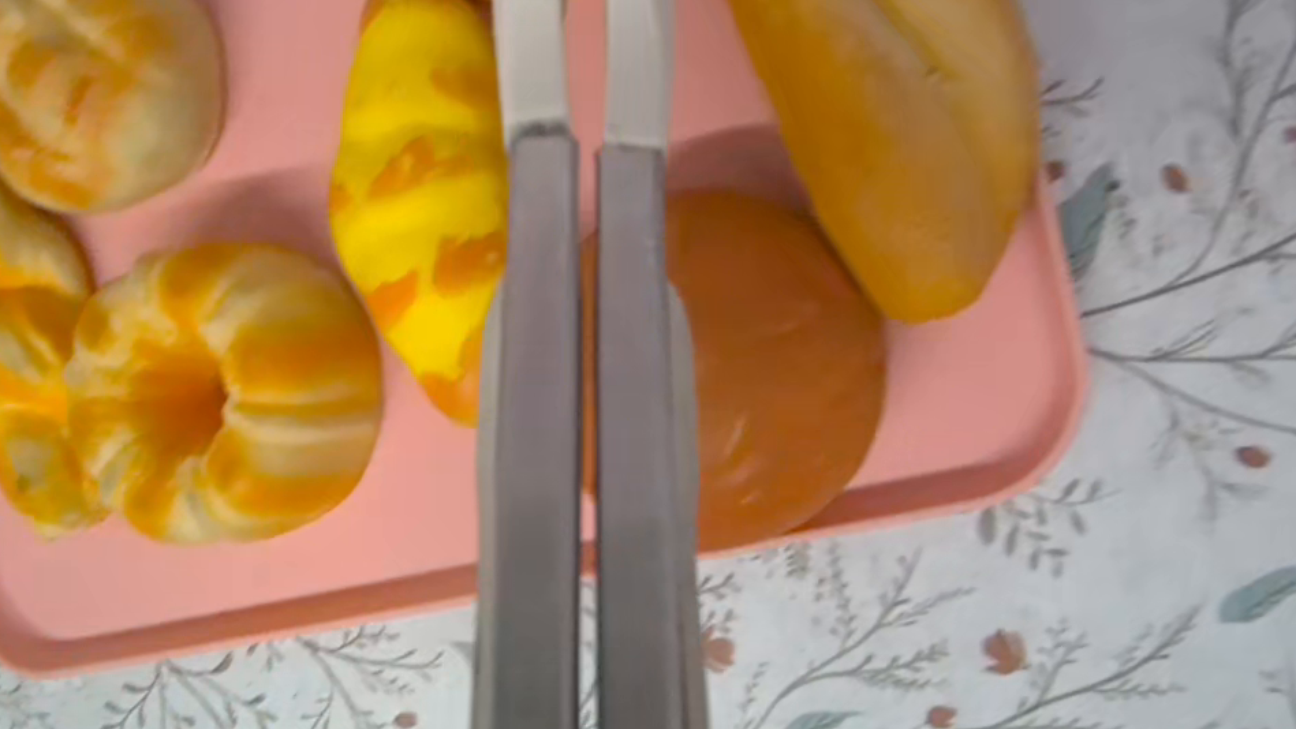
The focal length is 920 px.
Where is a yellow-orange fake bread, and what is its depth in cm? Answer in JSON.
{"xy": [224, 377], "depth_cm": 26.6}
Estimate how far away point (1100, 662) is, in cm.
25.2
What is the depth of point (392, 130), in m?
0.256
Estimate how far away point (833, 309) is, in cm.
23.2
